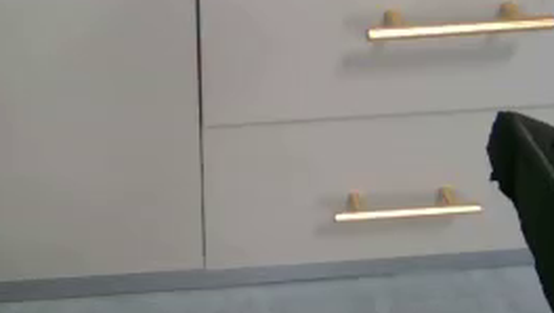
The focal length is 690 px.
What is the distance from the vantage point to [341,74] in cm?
61.4

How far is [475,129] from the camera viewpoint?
0.694m

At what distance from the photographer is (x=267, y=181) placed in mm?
713

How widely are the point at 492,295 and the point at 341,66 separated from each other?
0.401 meters

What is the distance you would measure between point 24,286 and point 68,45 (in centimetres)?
37.1

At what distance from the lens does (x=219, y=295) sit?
831 millimetres

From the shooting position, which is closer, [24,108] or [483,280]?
[24,108]

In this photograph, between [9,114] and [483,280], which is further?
[483,280]

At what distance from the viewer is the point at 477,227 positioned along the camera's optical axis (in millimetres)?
831

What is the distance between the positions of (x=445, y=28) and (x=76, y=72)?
0.308 metres

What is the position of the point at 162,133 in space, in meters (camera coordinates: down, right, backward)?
(-0.022, -0.108, -0.638)

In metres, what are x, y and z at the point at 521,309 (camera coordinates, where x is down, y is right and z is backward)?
(0.179, 0.282, -0.847)

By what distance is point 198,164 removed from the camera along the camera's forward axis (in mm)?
678

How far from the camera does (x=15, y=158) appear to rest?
0.647m

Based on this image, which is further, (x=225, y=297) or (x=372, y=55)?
(x=225, y=297)

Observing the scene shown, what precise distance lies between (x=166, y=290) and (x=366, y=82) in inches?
14.69

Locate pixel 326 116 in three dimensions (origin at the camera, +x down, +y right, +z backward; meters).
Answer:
(-0.038, 0.044, -0.650)

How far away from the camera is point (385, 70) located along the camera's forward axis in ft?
2.032

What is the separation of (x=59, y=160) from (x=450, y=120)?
0.380 metres

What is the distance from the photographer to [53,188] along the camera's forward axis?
0.687 metres

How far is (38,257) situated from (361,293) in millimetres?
386
